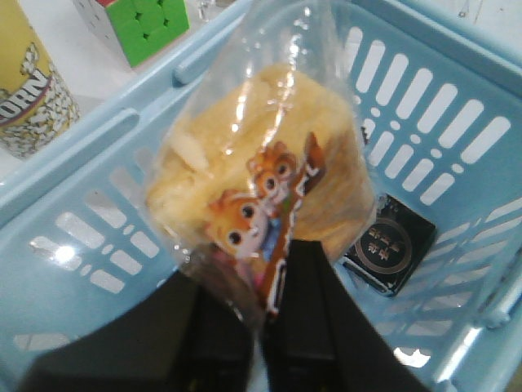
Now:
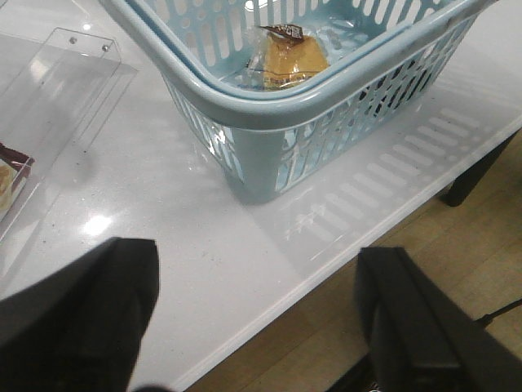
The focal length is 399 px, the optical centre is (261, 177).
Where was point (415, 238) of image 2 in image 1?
hidden
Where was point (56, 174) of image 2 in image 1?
out of view
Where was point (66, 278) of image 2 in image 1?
on the gripper
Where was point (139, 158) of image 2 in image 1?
out of view
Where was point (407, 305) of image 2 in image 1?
on the gripper
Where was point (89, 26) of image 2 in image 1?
out of view
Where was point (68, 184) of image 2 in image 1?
out of view
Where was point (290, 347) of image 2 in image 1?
out of view
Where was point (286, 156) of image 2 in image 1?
out of view
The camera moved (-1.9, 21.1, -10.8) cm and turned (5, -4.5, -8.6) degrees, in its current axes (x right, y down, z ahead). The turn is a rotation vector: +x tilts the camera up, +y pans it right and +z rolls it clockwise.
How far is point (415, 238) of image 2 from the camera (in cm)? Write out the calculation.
Same point in image 1: hidden, so can't triangulate
Depth by eye ~ 123.8 cm
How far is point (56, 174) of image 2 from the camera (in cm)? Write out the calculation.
Same point in image 1: out of view, so can't triangulate
Depth by eye ~ 41.9 cm
